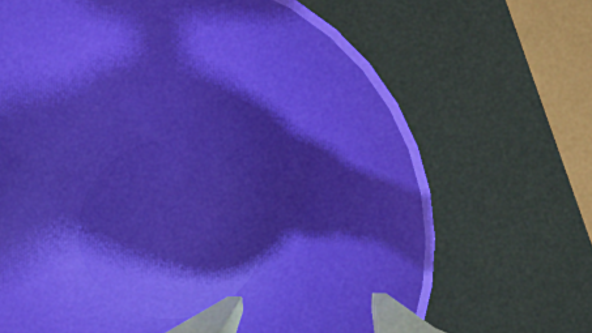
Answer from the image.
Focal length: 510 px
Checking: how far is the bowl at (154, 176) from point (197, 31)? Round it. Don't use digits. -> Six centimetres.
Of point (263, 178) and point (21, 84), is the latter farther from the camera? -> No.
Taking depth into account, what's the distance between point (173, 114) and point (505, 52)? Round it. Don't use digits. -> Fourteen centimetres.
Out of point (478, 25) and point (141, 68), which one is the farther away? -> Point (478, 25).
Check whether the distance from the camera to point (197, 31) exceeds 10 centimetres. -> Yes.
How far is the bowl at (154, 176) from where the picture was taken? Round it. Don't use digits. -> Twenty centimetres.
Let me know whether point (173, 114) is farther from the camera than 11 centimetres. -> Yes.
Find the distance between point (505, 52) and the camera. Round it. Don't use digits. -> Twenty-two centimetres.
